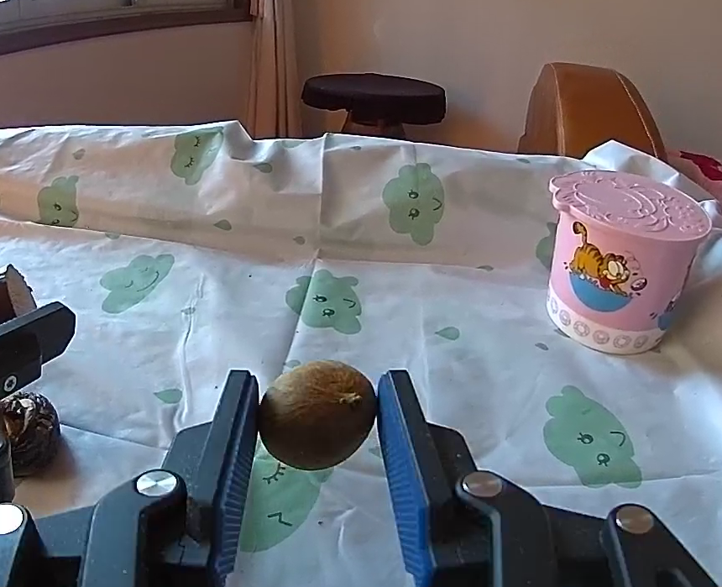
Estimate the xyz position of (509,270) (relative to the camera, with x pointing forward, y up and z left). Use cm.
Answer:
(35.0, 1.5, -10.4)

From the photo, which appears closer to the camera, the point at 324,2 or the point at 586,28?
the point at 586,28

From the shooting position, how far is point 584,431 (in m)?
0.226

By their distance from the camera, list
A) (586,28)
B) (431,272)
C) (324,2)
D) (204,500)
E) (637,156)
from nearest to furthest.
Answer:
1. (204,500)
2. (431,272)
3. (637,156)
4. (586,28)
5. (324,2)

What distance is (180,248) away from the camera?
346 mm

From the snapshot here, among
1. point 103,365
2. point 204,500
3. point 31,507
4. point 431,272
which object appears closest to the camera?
point 204,500

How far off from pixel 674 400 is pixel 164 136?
41.3 cm

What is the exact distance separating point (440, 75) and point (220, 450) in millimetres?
2427

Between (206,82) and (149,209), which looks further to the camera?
(206,82)

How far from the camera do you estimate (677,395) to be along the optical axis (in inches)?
9.72

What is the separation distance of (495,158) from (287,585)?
13.26 inches

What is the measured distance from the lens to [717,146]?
1.911m

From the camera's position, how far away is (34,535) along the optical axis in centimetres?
6.2

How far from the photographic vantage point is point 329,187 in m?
0.367

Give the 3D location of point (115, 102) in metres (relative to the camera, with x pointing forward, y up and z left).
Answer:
(1.531, 0.649, 0.835)

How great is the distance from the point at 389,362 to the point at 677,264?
167 mm

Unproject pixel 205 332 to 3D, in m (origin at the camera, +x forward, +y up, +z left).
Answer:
(0.268, -0.022, 0.083)

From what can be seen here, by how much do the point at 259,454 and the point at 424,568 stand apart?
139 mm

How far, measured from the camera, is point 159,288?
30.2 centimetres

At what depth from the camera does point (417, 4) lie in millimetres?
2114

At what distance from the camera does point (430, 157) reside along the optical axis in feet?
1.257

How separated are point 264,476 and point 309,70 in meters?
2.528

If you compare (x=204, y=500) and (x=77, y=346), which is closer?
(x=204, y=500)
